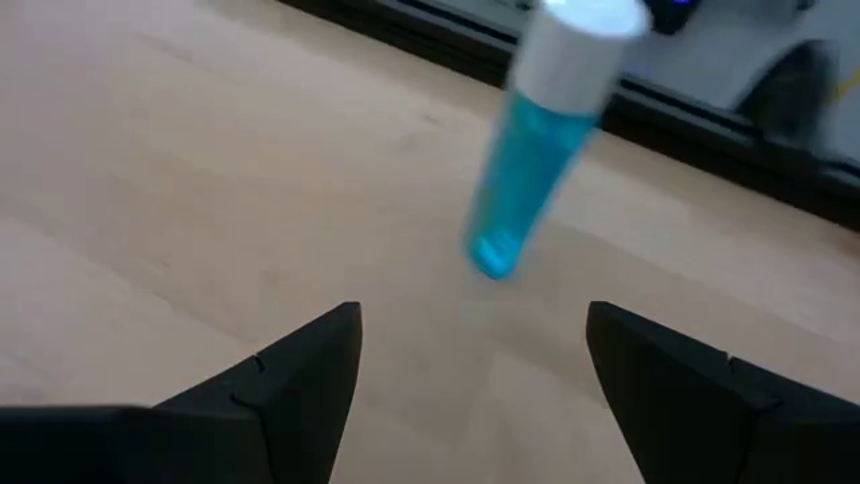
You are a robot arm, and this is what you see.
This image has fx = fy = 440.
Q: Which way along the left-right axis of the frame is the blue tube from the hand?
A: Right.
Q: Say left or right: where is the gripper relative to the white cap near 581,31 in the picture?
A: Left.
